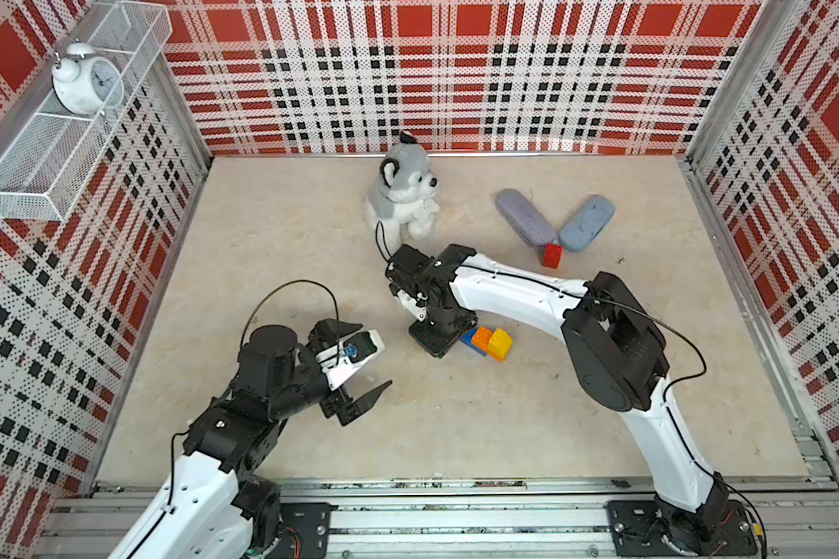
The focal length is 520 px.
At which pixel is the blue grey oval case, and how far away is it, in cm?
(595, 212), 109.0 cm
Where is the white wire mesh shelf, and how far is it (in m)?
(37, 176), 0.694 m
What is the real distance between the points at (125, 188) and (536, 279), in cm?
79.0
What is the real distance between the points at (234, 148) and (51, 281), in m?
0.56
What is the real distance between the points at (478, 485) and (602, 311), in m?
0.40
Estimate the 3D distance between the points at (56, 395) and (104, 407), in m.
0.14
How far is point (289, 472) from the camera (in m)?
0.80
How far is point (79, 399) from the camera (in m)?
0.83
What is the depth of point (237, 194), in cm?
119.0
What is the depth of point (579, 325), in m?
0.54
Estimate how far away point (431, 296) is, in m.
0.70
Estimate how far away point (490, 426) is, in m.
0.85
